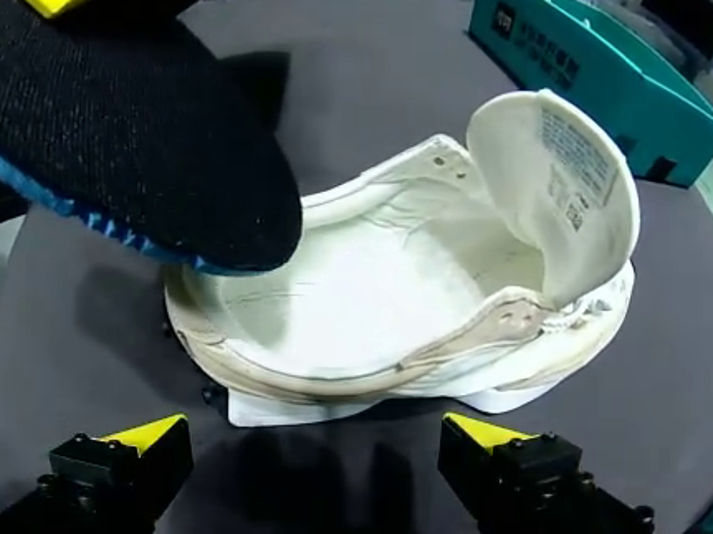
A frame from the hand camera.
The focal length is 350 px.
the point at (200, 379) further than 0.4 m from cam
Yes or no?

no

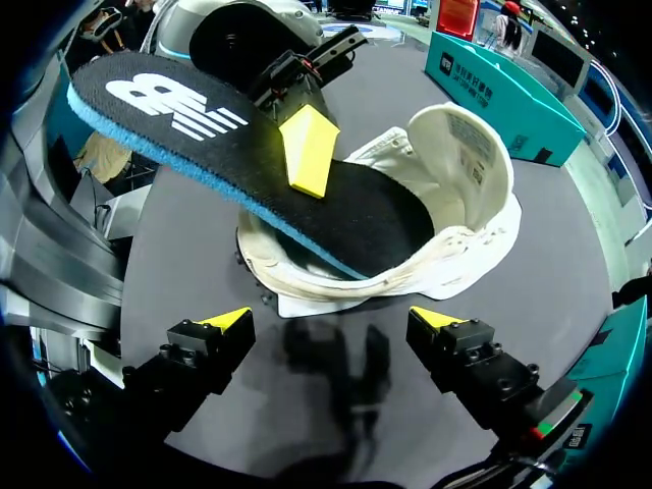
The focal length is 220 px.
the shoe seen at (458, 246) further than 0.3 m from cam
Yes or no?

no

